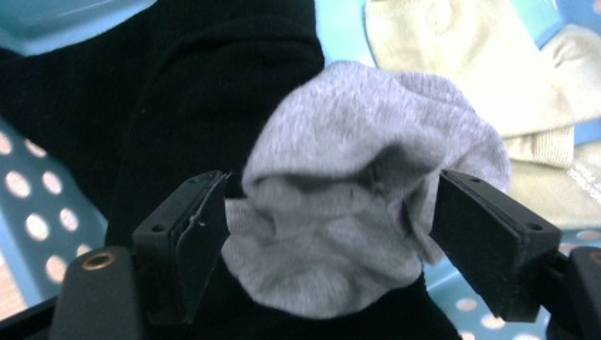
The 3D distance between the spot at <271, 159> and the spot at <187, 77> comes to 6.4 centimeters.
Relative to the camera, the spot at <216, 38> sits at a depth of 12.6 centimeters.
The z-distance from the camera to the spot at <271, 159> is 8.8 centimeters.
